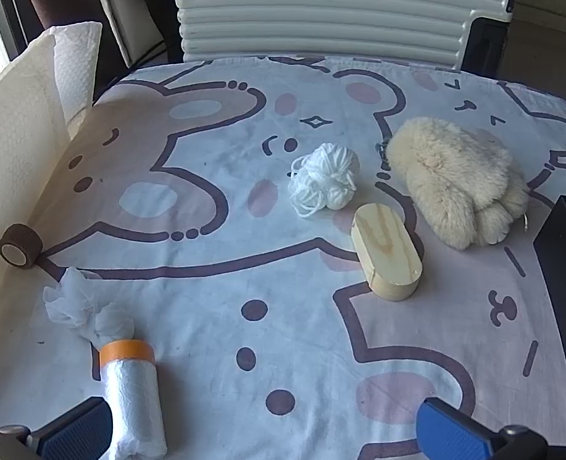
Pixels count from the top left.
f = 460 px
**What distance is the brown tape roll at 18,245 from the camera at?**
40.4 centimetres from the camera.

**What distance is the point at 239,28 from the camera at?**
62.9 centimetres from the camera.

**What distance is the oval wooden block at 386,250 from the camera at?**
39.0 centimetres from the camera.

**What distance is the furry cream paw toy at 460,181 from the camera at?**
40.9 centimetres from the camera.

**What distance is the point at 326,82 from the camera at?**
61.3 centimetres from the camera.

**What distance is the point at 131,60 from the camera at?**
67.0 centimetres from the camera.

